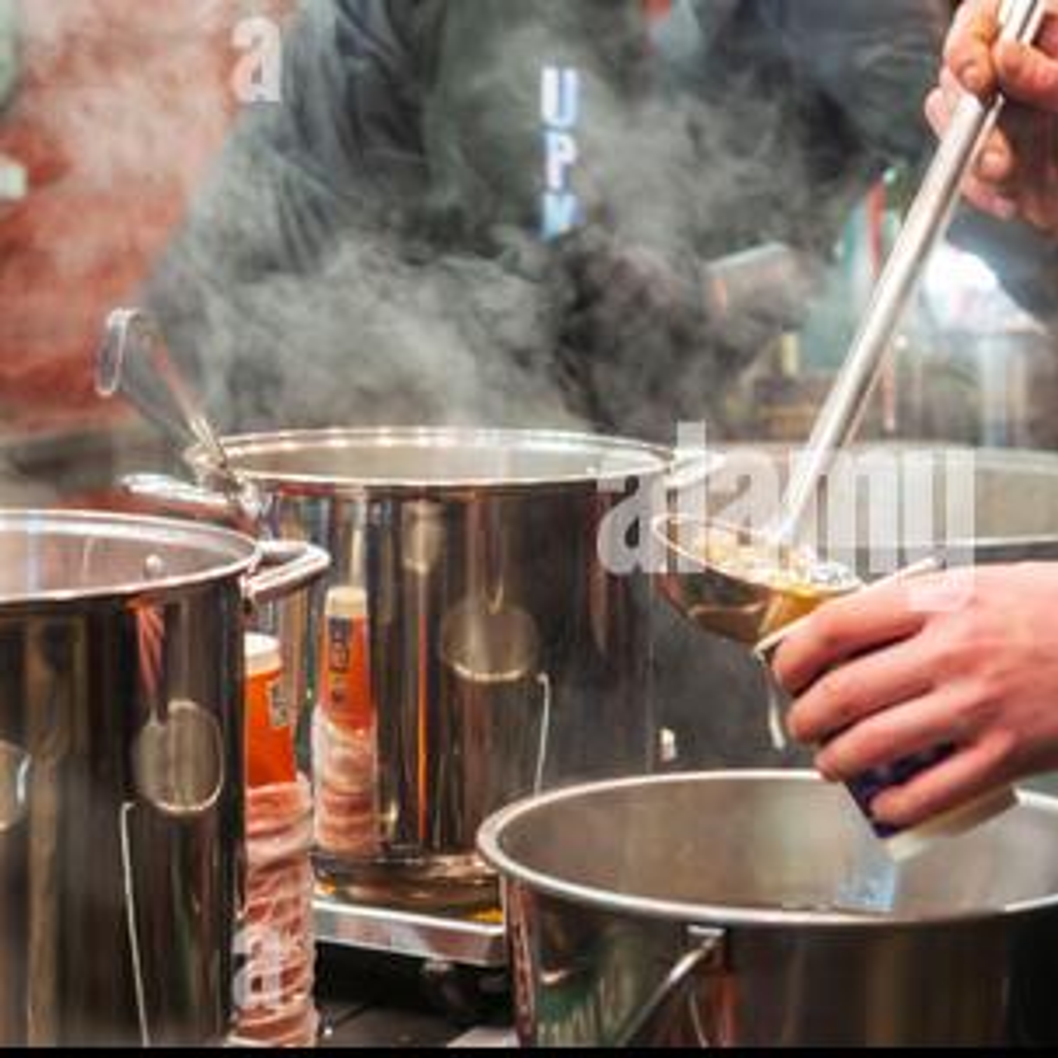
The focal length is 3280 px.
When you look at this photo, can you tell me which of the two, the stainless steel pot seen at (787, 934) or the metal ladle seen at (165, 399), is positioned farther away from the camera that took it?
The metal ladle.
